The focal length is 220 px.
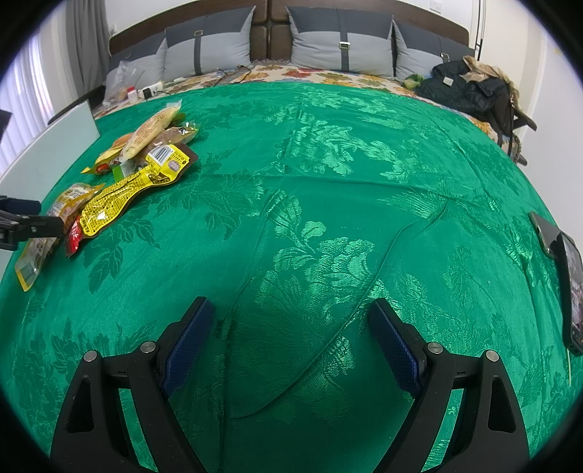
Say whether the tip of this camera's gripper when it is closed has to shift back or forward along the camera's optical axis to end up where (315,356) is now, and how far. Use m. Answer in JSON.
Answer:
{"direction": "back", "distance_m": 0.026}

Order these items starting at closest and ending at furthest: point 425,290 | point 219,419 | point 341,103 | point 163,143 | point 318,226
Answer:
point 219,419 → point 425,290 → point 318,226 → point 163,143 → point 341,103

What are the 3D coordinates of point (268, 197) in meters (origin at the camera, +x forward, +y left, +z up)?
(0.175, 0.015, 0.035)

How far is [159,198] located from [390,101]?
449mm

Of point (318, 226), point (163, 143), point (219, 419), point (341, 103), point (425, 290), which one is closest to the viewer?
point (219, 419)

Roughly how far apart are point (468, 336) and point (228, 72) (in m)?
1.256

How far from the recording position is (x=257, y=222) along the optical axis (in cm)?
15.9

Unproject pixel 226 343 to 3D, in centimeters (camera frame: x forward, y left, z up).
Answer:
(10.8, 3.3, -5.5)

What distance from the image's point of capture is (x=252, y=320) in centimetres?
11.7

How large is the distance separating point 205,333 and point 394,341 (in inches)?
3.51

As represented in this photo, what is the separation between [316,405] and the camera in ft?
0.287

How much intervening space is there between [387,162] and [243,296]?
0.191 meters

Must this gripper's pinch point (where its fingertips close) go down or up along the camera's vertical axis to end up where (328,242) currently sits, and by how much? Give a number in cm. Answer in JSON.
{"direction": "up", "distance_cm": 3.5}

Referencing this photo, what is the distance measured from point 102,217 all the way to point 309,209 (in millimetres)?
193

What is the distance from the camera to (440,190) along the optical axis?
0.604 ft

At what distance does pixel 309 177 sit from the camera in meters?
0.190

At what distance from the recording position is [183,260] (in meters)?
0.140

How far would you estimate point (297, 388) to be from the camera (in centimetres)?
9.4

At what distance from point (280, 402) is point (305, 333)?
1.55 inches

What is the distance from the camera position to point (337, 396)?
3.54 inches

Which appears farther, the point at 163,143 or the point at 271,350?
the point at 163,143

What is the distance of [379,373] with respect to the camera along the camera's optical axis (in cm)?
9.5

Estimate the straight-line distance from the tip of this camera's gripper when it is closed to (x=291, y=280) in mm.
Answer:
14

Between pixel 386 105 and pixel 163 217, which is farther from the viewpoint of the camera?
pixel 386 105

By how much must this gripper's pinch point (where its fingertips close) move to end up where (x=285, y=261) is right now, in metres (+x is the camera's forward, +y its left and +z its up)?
(0.010, 0.003, 0.024)

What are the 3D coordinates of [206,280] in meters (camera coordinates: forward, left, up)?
(0.131, 0.050, -0.024)

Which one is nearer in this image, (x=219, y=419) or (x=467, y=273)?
(x=219, y=419)
